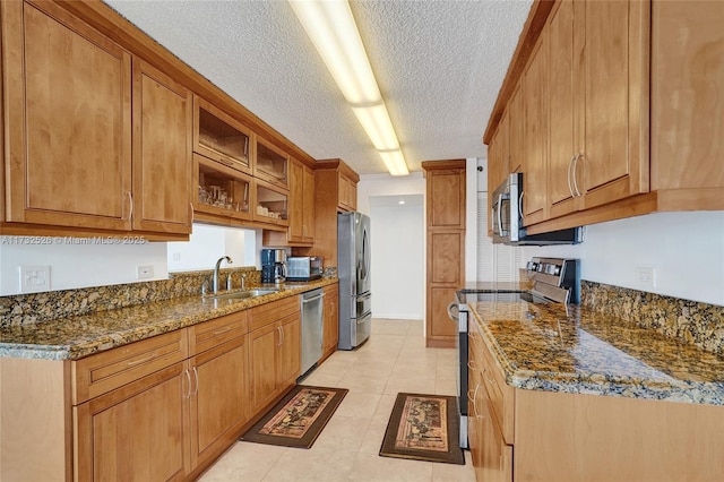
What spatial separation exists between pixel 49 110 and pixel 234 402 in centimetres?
183

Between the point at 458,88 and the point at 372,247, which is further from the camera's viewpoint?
the point at 372,247

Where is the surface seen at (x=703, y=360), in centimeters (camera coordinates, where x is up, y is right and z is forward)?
(-35, 101, 104)

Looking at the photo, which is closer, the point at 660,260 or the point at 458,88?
the point at 660,260

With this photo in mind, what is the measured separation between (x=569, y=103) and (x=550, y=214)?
483 millimetres

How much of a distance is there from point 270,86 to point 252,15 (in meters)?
0.75

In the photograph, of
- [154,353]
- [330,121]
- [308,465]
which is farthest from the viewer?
[330,121]

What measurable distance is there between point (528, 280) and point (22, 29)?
11.2ft

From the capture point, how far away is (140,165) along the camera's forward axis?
1.93 meters

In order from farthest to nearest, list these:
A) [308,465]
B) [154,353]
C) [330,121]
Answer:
[330,121] > [308,465] > [154,353]

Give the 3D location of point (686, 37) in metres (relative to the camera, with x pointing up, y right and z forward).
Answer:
(0.50, 0.80, 0.86)

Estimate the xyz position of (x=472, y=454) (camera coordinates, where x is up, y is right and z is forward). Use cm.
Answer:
(-125, 64, 206)

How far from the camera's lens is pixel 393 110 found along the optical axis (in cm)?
291

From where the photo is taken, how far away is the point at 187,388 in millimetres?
1826

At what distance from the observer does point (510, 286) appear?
11.0 feet

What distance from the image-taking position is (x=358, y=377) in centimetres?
351

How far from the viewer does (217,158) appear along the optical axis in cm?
260

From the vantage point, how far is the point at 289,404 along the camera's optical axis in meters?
2.89

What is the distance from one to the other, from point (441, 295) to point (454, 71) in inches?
119

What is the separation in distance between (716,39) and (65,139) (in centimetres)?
226

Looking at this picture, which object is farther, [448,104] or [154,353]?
[448,104]

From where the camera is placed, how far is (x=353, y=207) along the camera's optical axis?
525 cm

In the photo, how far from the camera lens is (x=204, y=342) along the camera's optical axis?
1960 mm
